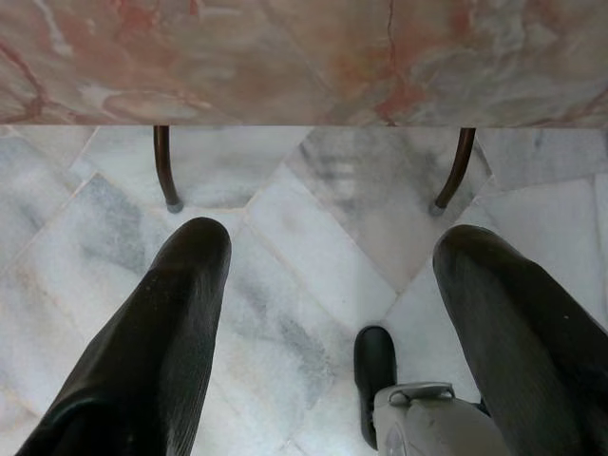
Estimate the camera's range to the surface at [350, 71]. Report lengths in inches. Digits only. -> 14.3
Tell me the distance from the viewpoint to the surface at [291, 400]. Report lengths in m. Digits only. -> 0.631
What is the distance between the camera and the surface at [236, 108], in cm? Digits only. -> 42.0
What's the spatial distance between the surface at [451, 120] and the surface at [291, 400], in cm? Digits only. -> 49.1
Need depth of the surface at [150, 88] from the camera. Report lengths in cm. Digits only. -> 38.0
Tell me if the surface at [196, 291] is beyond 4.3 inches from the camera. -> No.
